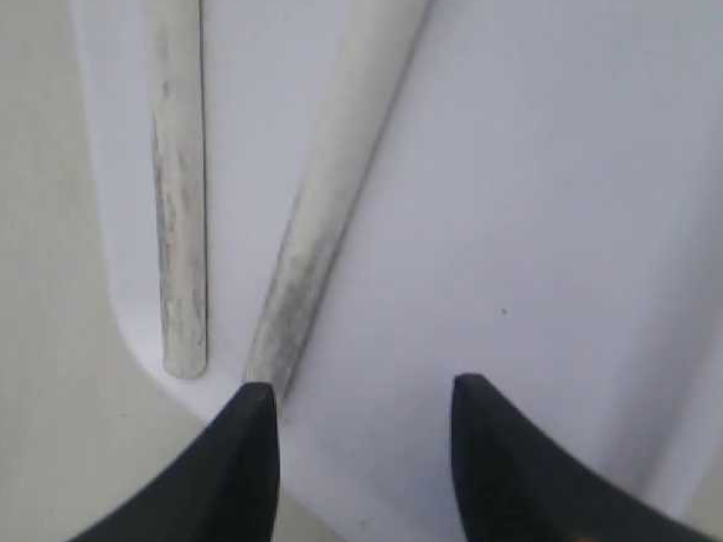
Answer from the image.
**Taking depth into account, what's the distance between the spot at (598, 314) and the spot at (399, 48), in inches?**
2.7 in

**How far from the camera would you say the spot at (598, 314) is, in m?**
0.126 m

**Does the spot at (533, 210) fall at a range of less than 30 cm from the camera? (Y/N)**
Y

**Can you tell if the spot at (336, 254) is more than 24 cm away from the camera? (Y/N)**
N

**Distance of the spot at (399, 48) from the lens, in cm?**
13.2 cm

